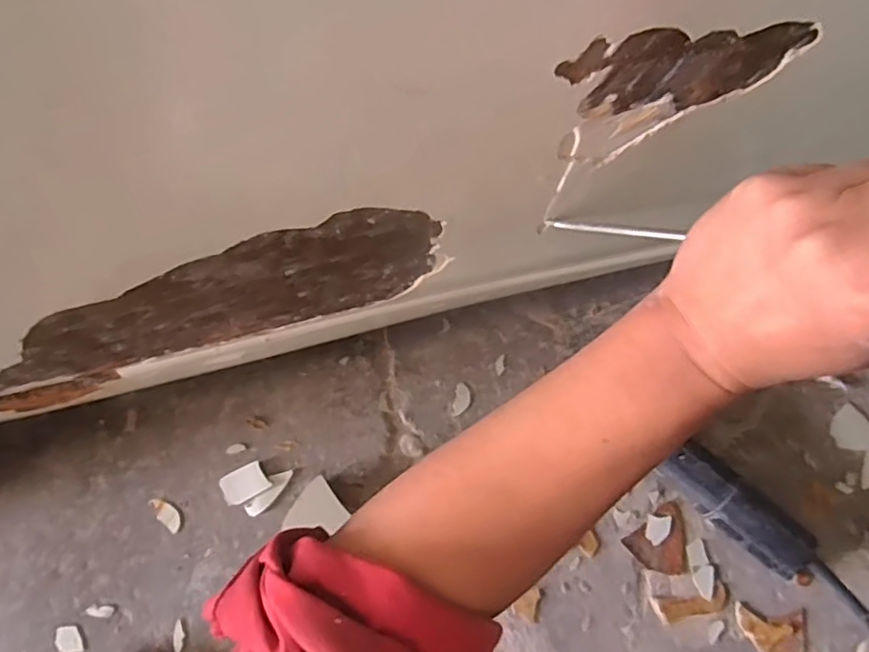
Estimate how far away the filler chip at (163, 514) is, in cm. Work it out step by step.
Edge pixels: (151, 499), (181, 529)
Physical size ~ 4.6 cm
Size in pixels = sqrt((181 - 151)**2 + (529 - 499)**2) = 42 px
Focal length ~ 610 px
Depth = focal length * physical size / size in pixels = 610 * 4.6 / 42 = 66.8 cm
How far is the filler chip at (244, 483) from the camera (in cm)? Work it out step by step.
Edge pixels: (223, 497), (265, 472)
Physical size ~ 5.4 cm
Size in pixels = sqrt((265 - 223)**2 + (497 - 472)**2) = 49 px
Depth = focal length * physical size / size in pixels = 610 * 5.4 / 49 = 67.2 cm
